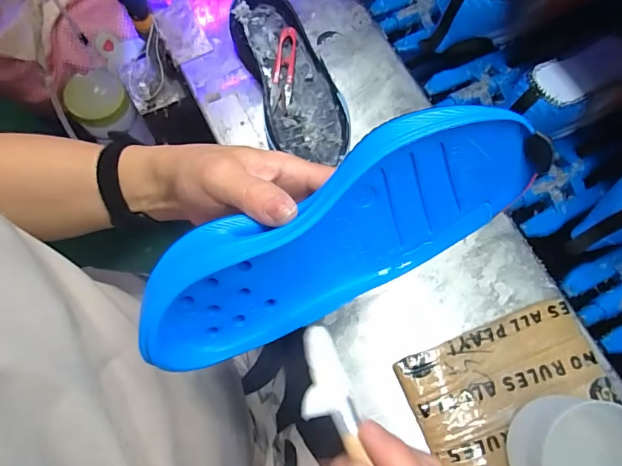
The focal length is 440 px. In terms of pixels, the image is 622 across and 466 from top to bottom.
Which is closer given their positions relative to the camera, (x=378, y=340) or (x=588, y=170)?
(x=378, y=340)

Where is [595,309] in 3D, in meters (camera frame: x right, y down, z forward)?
(0.300, 0.080, 0.458)

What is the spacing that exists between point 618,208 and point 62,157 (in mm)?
508

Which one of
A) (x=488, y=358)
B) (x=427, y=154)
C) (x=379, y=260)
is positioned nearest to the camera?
(x=427, y=154)

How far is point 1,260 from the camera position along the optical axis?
0.254 meters

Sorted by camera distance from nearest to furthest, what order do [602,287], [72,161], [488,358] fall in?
[72,161] → [488,358] → [602,287]

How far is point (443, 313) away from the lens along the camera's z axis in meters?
0.428

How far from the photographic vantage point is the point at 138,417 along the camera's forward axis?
30.1 centimetres

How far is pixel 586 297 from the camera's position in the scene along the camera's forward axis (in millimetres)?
470

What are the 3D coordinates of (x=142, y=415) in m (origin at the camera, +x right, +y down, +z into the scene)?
(-0.118, 0.127, 0.304)

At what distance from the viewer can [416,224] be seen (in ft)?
0.920

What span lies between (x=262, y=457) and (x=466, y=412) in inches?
9.03

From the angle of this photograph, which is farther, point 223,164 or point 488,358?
point 488,358

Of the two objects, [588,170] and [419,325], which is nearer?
[419,325]

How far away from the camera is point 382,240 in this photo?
0.281 m

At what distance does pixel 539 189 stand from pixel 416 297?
7.94 inches

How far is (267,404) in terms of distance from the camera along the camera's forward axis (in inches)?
20.65

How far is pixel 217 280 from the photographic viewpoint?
25.3cm

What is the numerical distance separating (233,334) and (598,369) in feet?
1.146

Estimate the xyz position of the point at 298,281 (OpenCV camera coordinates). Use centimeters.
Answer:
(-0.8, 3.0, 27.2)

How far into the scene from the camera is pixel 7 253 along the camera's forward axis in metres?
0.262

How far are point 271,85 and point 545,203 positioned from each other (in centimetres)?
34.6

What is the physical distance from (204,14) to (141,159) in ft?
1.019
